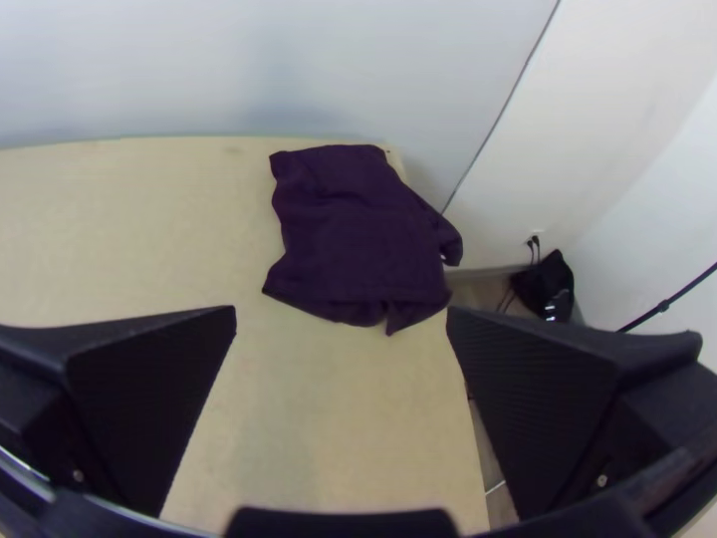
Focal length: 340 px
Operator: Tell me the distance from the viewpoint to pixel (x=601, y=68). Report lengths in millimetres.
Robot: 586 mm or so.
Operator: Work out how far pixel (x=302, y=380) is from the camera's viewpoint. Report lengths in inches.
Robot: 15.4 in from the camera.
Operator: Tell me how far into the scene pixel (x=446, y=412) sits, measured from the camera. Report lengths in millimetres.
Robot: Its depth is about 407 mm.
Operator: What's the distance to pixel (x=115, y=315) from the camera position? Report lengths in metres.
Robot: The depth is 0.361 m.
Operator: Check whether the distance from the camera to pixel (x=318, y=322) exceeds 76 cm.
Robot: Nope.
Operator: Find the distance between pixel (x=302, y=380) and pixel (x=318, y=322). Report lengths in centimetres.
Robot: I'd say 7.9 cm.
